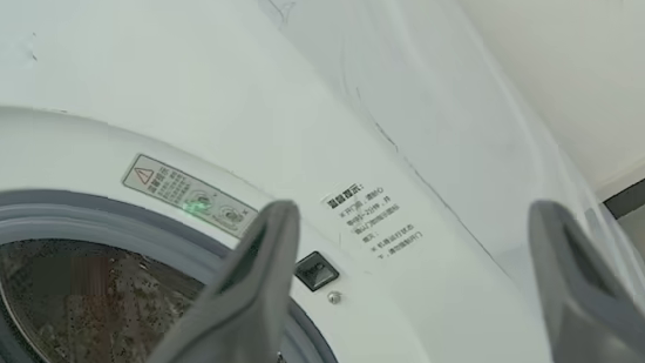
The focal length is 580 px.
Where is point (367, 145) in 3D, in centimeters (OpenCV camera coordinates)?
(2.3, -1.8, 28.9)

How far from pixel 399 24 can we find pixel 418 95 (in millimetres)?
97

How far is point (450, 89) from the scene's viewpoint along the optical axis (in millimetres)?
454

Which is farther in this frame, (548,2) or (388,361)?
(548,2)

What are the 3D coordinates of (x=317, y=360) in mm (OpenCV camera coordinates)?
(-3, 122, 398)

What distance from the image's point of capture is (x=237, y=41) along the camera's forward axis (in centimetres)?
27.6

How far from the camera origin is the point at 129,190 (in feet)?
1.18

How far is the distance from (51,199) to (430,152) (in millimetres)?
233

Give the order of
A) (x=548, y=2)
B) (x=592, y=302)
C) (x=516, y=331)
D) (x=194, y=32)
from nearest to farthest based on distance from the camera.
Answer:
(x=592, y=302)
(x=194, y=32)
(x=516, y=331)
(x=548, y=2)

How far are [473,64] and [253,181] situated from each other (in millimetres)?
367

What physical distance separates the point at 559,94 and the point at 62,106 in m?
0.76

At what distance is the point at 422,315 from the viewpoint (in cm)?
33.5

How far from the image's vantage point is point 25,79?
1.029ft

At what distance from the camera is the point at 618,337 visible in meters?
0.07

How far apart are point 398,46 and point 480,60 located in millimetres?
285

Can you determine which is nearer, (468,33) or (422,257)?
(422,257)

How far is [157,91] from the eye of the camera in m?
0.30

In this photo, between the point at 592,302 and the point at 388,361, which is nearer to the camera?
the point at 592,302

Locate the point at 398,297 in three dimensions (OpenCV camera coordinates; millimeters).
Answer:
(44, 67, 332)

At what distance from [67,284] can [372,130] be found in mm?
594

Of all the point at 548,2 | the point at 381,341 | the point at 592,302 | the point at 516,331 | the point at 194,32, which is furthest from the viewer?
the point at 548,2

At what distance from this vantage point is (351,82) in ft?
0.96

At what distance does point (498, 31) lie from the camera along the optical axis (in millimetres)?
854
